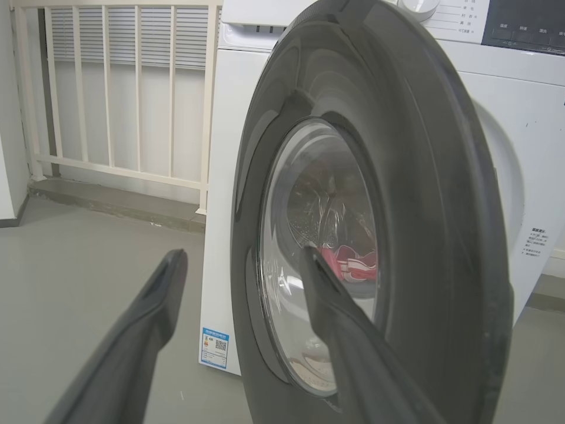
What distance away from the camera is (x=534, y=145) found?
45.3cm

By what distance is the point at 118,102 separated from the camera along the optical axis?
1465 mm

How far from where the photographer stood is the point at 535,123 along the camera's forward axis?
445mm

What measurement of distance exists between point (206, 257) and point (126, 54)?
4.316 feet

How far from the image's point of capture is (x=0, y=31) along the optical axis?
3.921ft

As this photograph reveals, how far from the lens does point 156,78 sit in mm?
1405

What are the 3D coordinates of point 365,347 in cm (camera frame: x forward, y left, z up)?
(6.6, -1.9, -3.1)

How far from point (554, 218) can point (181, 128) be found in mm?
1468

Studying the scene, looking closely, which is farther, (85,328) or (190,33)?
(190,33)

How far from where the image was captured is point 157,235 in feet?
4.765

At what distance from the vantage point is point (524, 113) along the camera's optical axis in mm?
445

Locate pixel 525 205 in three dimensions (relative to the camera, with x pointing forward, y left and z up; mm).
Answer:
(476, -380, 10)

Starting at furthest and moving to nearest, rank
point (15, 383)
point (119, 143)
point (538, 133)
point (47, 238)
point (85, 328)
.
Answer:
point (119, 143)
point (47, 238)
point (85, 328)
point (15, 383)
point (538, 133)

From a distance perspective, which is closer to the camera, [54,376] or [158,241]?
[54,376]

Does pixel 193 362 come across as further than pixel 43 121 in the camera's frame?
No

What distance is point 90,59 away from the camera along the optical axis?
1392mm

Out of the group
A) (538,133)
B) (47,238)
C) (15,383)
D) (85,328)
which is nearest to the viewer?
(538,133)

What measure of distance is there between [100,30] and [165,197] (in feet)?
3.002

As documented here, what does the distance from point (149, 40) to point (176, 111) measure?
34.0 cm

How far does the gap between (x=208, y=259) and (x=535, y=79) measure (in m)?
0.617

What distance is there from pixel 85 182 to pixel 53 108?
0.486 meters

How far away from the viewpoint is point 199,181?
5.213 ft

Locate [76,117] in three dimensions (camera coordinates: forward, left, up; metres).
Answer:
(1.514, 1.163, 0.539)
